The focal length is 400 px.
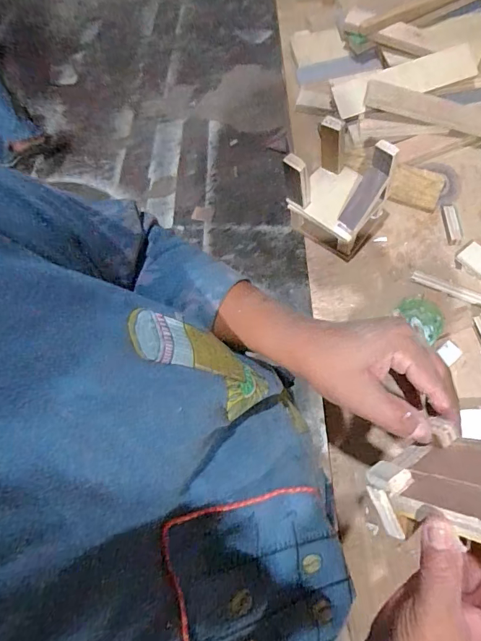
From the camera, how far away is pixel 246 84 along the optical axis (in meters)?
1.758

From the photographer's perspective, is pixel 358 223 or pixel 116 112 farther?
pixel 116 112

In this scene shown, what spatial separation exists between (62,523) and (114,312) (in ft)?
0.365

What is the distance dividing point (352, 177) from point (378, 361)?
0.337m

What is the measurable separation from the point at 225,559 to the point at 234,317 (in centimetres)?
15.8

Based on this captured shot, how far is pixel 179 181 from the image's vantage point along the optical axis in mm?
1635

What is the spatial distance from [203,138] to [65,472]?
1722 mm

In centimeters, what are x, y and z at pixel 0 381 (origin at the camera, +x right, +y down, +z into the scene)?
(-9.9, 2.2, 20.1)

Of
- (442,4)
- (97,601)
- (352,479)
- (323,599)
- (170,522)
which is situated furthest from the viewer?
(442,4)

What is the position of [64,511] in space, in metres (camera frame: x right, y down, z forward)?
(-0.069, 0.077, 0.198)

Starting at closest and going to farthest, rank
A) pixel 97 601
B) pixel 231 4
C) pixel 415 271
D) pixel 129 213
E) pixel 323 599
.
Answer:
pixel 97 601
pixel 323 599
pixel 129 213
pixel 415 271
pixel 231 4

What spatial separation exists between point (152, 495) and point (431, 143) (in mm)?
595

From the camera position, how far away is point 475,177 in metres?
0.545

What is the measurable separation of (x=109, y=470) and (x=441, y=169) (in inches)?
23.12

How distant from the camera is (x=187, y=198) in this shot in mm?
1605

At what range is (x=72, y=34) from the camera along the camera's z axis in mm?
1914

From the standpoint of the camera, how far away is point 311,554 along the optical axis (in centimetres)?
28.5

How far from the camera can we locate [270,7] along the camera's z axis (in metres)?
1.692

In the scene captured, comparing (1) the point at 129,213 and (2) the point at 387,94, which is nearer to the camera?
(1) the point at 129,213

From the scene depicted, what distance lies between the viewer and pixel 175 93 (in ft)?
6.116

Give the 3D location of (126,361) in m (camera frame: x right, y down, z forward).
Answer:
(-0.059, 0.019, 0.246)

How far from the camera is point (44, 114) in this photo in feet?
5.990

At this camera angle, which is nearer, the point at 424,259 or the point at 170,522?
the point at 170,522
